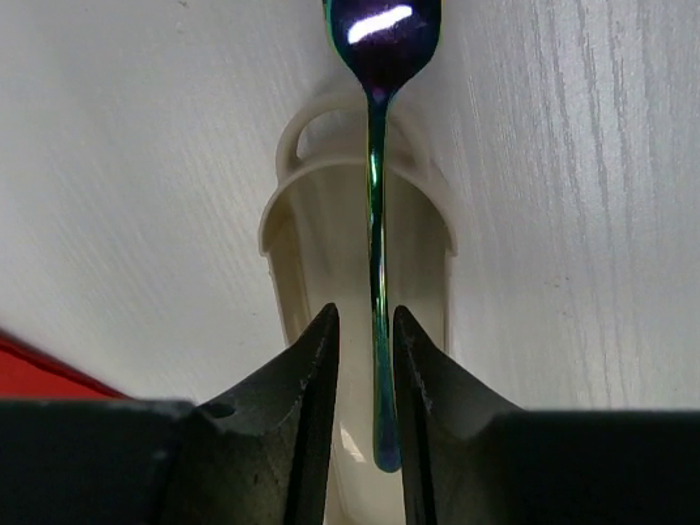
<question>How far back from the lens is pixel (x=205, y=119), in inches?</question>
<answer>approximately 5.5 in</answer>
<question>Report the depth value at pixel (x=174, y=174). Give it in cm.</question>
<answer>approximately 15.0 cm</answer>
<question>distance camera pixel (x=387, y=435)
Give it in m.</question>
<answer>approximately 0.180 m</answer>
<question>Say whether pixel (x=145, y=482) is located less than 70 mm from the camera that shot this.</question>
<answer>yes</answer>
